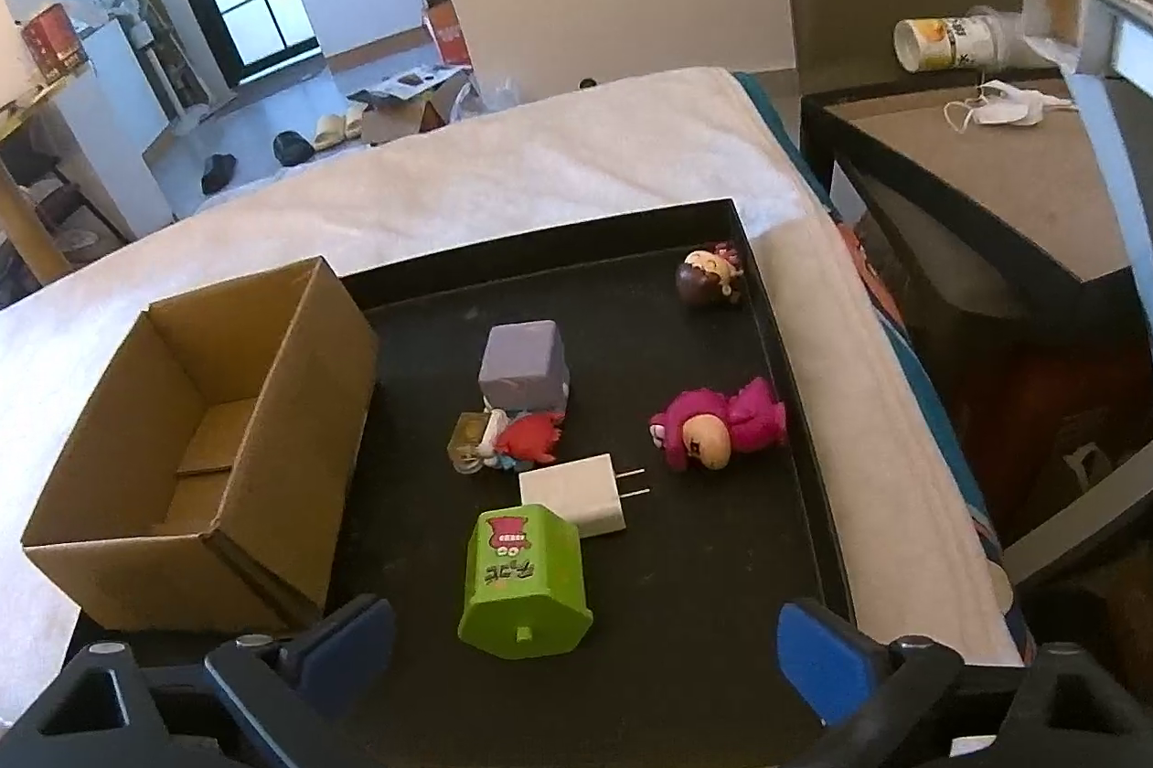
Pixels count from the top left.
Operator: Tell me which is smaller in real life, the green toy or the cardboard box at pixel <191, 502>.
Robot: the green toy
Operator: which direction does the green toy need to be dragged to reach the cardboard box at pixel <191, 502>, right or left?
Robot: left
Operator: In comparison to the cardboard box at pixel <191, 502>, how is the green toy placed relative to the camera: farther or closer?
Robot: closer
